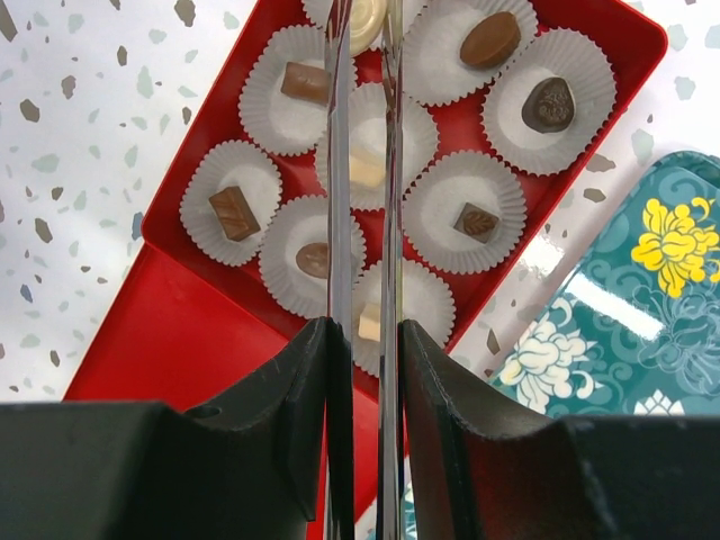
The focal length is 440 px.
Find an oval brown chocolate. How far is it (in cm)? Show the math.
Position in the image: (491, 42)
Opposite edges: (477, 26), (506, 59)
Apparent span = √((506 - 477)² + (59 - 26)²) = 44 px
Physical span ≈ 2.7 cm
Distance from the camera = focal length · physical span / apparent span = 440 · 2.7 / 44 = 27.0 cm
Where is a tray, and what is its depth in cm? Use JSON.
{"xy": [186, 309], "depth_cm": 34.0}
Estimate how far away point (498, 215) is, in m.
0.284
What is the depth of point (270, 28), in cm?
26.4
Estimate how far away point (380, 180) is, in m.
0.285
